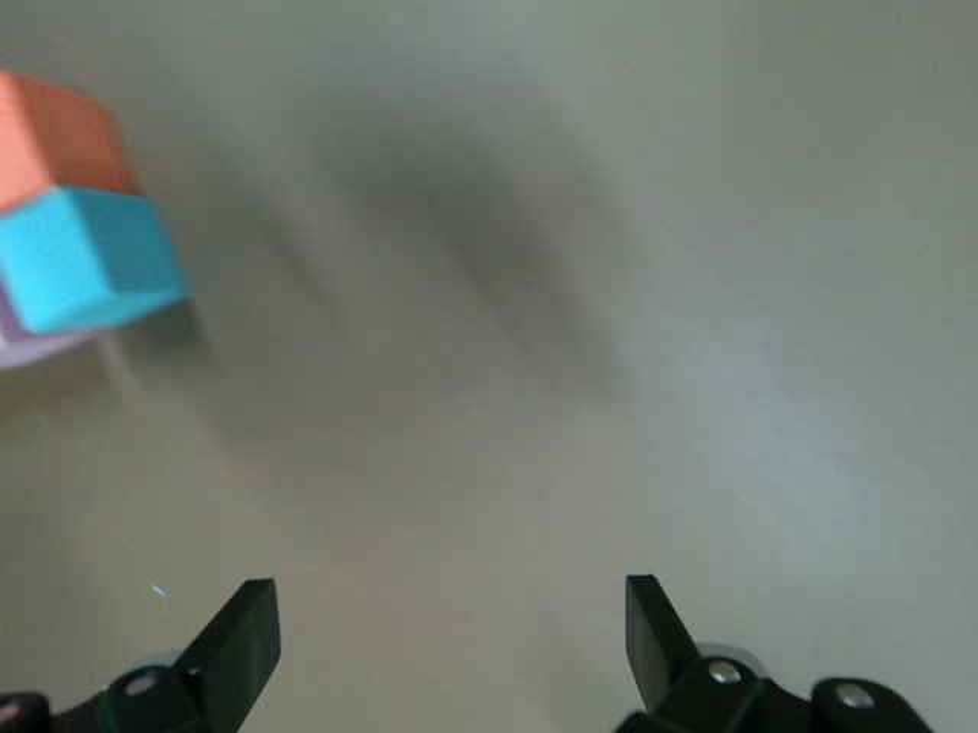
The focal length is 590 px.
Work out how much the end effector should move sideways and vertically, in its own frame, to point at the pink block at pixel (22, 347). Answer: left: 276 mm, then up: 50 mm
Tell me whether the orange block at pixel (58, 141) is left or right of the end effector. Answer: left
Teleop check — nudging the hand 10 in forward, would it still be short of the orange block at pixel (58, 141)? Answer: no
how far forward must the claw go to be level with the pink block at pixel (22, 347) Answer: about 206 mm
